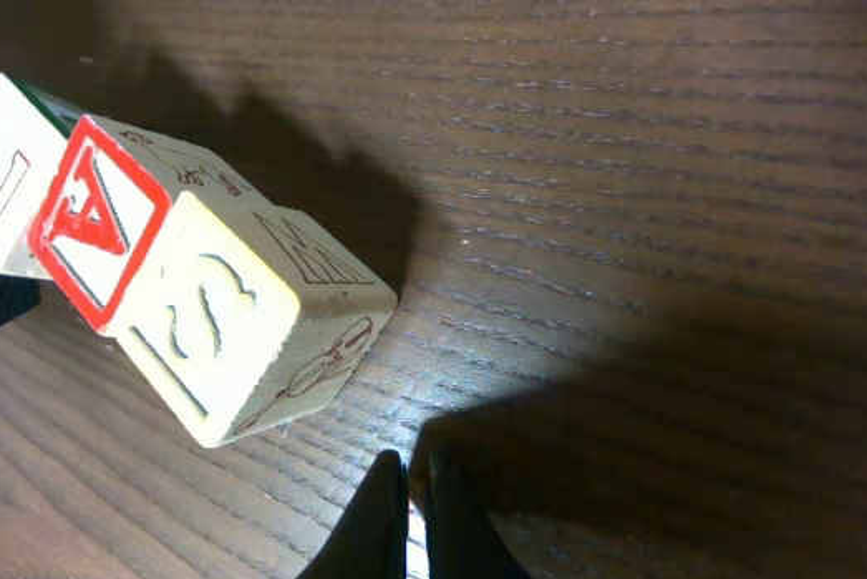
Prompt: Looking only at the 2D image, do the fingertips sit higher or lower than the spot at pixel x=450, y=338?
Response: lower

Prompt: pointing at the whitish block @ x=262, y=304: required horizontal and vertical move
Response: left 1.9 centimetres, then up 3.9 centimetres

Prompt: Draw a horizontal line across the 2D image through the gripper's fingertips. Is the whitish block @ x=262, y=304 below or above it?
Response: above

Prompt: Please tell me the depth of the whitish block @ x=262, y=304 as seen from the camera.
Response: 7.4 centimetres

